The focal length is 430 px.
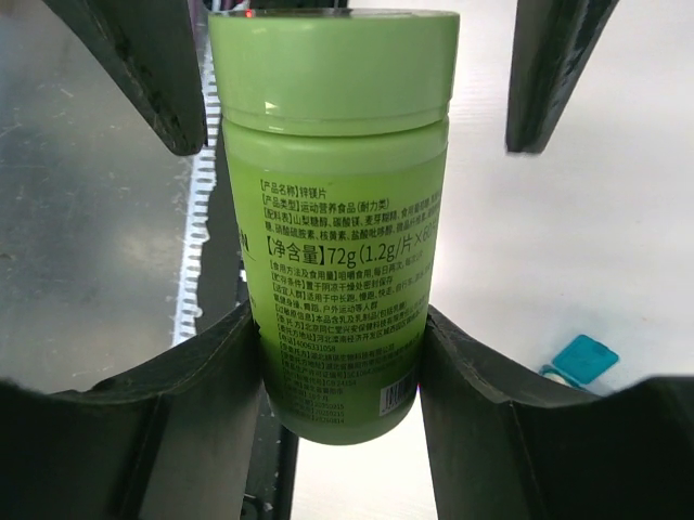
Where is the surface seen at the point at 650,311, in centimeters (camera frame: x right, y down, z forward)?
(21.9, 3.8, 30.5)

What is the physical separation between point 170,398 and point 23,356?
548mm

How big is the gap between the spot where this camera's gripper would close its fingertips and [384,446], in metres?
0.255

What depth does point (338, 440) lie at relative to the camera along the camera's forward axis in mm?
118

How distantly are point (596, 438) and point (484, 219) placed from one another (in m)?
0.313

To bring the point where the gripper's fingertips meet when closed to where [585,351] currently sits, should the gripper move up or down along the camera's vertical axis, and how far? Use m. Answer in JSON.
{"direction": "down", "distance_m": 0.043}

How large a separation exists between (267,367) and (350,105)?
7.6 cm

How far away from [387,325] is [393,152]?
4.2 cm

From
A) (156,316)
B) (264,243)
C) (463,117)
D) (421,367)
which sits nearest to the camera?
(264,243)

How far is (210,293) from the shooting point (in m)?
0.412

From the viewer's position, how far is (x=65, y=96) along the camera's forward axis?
1.581 ft

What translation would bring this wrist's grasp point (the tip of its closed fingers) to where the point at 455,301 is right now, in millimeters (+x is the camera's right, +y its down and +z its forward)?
(90, 16, 197)

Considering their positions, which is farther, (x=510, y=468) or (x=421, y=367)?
(x=421, y=367)

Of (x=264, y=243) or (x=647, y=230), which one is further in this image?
(x=647, y=230)

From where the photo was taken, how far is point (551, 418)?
0.158 ft

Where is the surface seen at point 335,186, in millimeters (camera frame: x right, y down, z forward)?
(-2, -13, 79)

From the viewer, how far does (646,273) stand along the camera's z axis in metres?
0.307

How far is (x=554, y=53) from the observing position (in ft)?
0.284

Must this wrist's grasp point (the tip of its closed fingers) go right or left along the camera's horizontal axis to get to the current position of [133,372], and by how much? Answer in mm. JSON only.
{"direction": "left", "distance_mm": 40}

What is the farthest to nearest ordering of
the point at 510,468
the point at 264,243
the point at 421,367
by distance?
the point at 421,367 → the point at 264,243 → the point at 510,468

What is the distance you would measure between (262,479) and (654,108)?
0.446 metres

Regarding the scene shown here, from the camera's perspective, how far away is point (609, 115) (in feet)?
1.043

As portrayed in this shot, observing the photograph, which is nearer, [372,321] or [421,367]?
[372,321]

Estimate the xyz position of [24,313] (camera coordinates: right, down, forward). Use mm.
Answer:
(-375, 63, 486)

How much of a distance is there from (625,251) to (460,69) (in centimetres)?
19.4

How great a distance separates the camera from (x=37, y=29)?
1.642 ft

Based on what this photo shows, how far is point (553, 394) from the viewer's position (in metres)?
0.069
